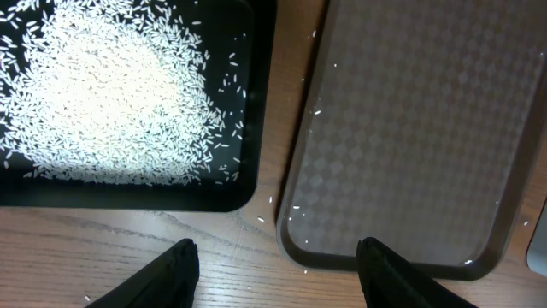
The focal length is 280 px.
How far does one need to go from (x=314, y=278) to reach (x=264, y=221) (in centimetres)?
9.0

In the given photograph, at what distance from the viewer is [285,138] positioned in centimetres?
26.6

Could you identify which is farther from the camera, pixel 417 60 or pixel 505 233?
pixel 505 233

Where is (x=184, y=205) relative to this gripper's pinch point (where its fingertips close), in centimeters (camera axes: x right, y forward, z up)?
(-7.2, 12.8, -0.7)

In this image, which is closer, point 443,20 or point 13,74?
point 13,74

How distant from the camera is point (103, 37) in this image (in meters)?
0.215

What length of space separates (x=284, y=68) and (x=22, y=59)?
0.203 meters

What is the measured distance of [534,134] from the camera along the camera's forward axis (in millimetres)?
333

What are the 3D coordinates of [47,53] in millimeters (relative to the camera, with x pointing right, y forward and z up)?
(-172, 208, 77)

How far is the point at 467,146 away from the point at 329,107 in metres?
0.181

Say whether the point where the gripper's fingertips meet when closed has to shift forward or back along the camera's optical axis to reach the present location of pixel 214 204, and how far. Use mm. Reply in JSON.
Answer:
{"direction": "forward", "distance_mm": 140}

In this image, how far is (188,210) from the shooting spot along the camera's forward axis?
0.699 feet

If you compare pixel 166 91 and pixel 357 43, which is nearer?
pixel 166 91

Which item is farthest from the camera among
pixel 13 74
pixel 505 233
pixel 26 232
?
pixel 505 233

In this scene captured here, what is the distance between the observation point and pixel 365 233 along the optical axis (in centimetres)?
30.4

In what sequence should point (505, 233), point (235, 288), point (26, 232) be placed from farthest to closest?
point (505, 233) > point (235, 288) > point (26, 232)

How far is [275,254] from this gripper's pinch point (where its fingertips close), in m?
0.200

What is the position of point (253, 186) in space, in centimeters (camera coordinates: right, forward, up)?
(-1.8, 23.1, -2.6)

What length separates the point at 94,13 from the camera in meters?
0.211

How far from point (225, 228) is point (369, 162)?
16.2cm

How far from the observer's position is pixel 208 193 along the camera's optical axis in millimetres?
252

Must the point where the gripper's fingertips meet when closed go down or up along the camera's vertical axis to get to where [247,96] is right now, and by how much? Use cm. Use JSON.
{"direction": "up", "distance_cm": 8.6}

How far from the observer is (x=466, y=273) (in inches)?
13.41

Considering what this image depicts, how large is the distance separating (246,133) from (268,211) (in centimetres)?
8.1

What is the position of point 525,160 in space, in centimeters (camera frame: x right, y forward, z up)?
(30.6, 33.6, -0.7)

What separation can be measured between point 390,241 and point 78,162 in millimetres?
318

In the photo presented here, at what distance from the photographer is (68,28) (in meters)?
0.208
